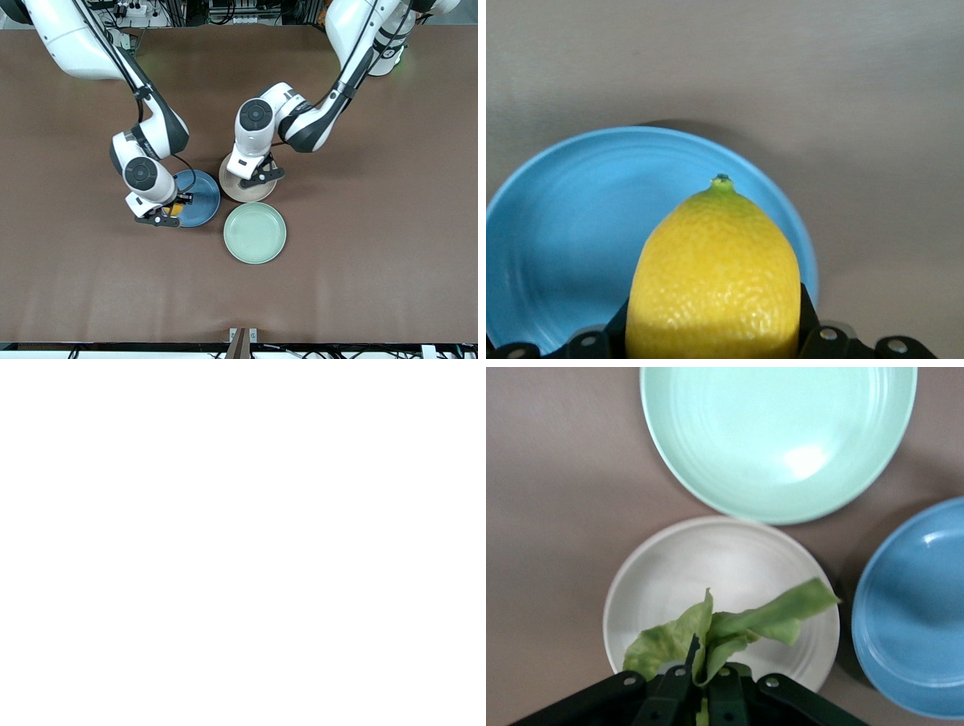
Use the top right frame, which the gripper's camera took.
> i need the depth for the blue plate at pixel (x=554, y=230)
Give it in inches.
8.6 inches
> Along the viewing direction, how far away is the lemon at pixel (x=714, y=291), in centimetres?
10.8 centimetres
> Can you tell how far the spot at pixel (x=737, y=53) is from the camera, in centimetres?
20.1 centimetres
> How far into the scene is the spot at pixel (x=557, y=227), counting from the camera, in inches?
8.6 inches
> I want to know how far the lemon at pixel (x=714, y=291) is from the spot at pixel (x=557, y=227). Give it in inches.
5.8 inches
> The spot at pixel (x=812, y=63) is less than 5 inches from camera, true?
No
